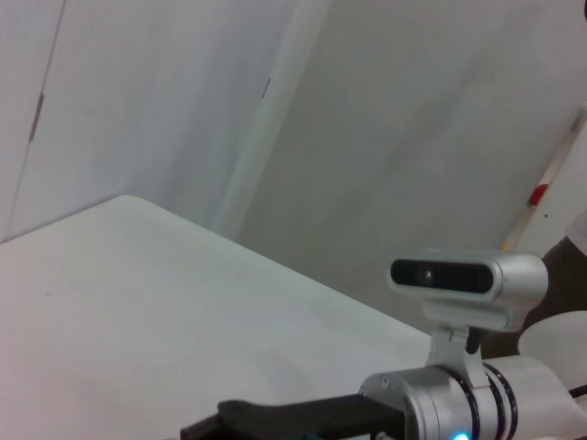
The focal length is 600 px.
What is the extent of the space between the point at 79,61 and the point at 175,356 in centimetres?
26.8

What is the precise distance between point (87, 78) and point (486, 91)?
1.10 m

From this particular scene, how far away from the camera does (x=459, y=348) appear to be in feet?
1.20

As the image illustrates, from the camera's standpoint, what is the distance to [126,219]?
0.70m

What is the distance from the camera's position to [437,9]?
136.6 cm

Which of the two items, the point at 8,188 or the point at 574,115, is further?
the point at 574,115

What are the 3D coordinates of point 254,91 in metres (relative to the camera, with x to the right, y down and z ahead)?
(-0.072, -0.235, 1.094)

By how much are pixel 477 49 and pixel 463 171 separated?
28.9 centimetres

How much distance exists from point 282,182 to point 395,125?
312 mm

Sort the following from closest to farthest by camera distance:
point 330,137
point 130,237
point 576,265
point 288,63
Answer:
point 130,237 < point 576,265 < point 288,63 < point 330,137

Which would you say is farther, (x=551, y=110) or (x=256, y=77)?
(x=551, y=110)

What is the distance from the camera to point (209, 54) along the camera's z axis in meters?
0.79

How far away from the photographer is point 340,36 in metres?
1.41

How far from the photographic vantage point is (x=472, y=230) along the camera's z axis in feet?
5.05

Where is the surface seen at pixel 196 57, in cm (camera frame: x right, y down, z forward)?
(-12.2, -20.5, 75.7)

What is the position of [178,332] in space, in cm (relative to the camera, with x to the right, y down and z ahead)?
(-10.5, 10.3, 54.4)

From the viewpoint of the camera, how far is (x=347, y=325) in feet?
2.29

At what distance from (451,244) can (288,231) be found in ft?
1.38

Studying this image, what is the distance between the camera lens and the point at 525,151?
147.2 cm

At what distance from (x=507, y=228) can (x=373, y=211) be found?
0.34 meters

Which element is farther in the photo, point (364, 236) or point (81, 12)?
point (364, 236)

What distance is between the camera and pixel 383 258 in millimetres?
1568

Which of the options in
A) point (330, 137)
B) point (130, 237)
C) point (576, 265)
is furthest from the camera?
point (330, 137)
